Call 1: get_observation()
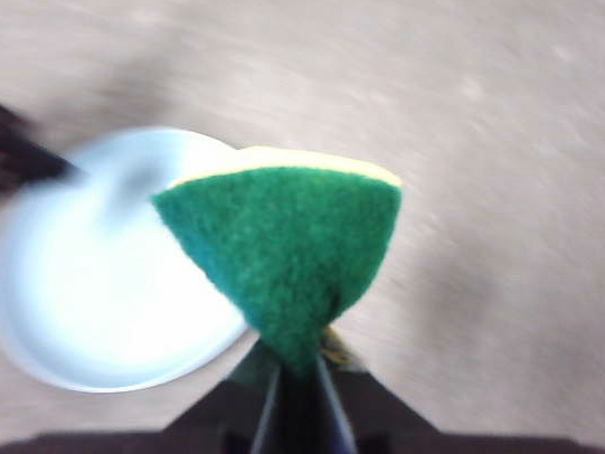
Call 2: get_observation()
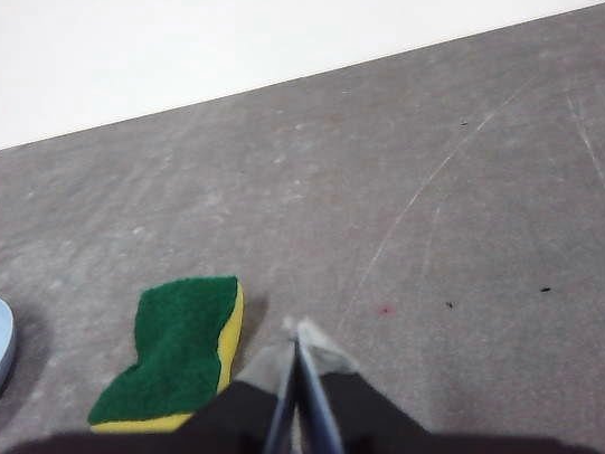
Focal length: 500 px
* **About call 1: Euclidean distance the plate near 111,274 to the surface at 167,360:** 8.0 cm
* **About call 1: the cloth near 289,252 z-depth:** 9.9 cm
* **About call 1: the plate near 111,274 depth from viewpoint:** 36.0 cm
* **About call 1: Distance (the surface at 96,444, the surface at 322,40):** 45.1 cm
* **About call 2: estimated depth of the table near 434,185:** 40.8 cm
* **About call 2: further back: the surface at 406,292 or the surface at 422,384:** the surface at 406,292
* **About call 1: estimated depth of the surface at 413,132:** 40.6 cm
